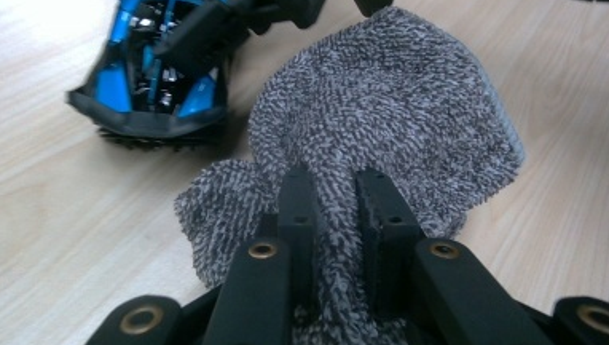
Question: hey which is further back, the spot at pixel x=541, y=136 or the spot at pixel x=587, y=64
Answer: The spot at pixel x=587, y=64 is further.

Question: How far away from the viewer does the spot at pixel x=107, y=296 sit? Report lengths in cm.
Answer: Its depth is about 14.0 centimeters.

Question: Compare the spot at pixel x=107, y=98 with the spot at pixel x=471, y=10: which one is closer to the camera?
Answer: The spot at pixel x=107, y=98.

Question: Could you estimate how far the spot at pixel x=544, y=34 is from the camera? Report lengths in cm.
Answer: The camera is 31.4 centimeters from the spot at pixel x=544, y=34.

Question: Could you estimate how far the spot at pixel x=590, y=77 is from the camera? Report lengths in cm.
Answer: Somewhere near 29.4 centimeters.

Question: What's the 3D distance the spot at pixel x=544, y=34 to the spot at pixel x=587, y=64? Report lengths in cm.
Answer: roughly 4.4 centimeters

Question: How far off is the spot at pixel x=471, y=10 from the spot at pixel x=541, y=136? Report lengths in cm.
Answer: The distance is about 13.7 centimeters.

